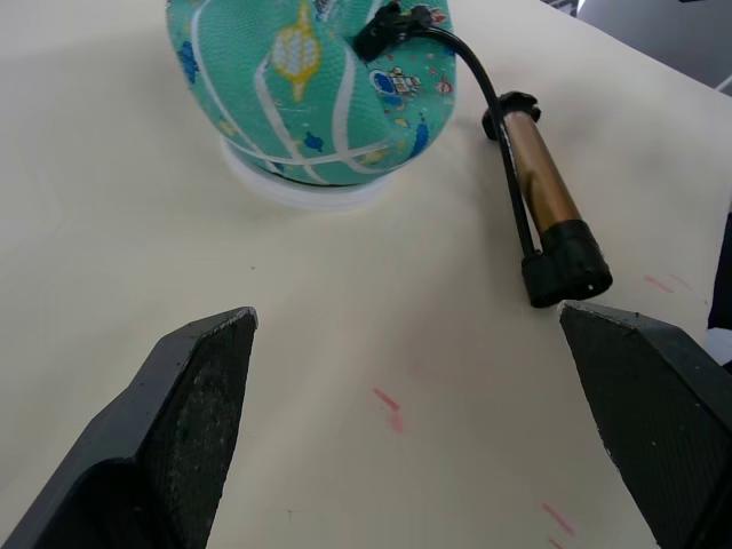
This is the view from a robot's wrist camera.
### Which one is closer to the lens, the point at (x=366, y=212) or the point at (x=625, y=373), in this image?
The point at (x=625, y=373)

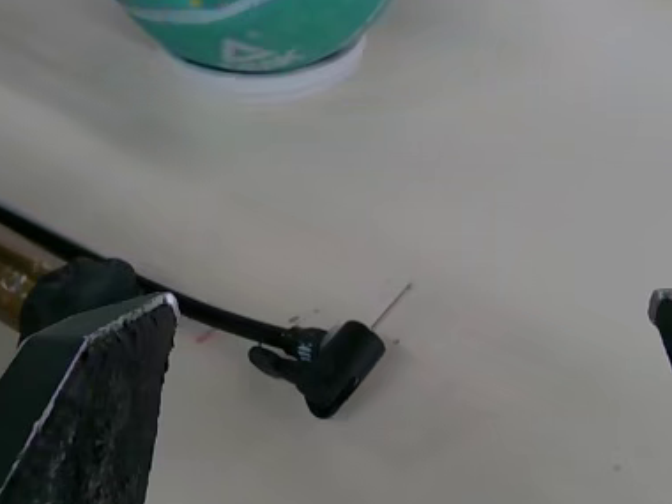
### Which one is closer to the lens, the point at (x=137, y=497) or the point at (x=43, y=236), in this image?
The point at (x=137, y=497)

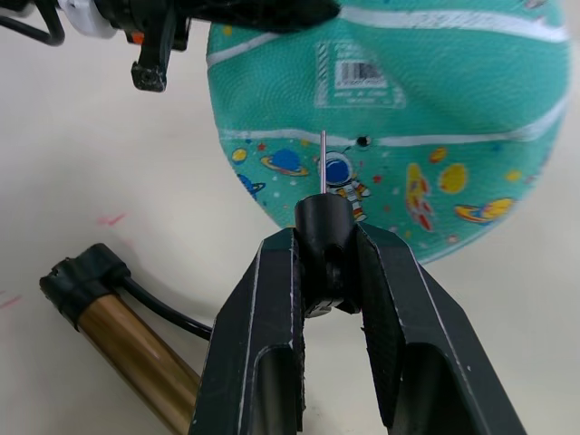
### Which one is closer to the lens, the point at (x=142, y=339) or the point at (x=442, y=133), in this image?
The point at (x=442, y=133)

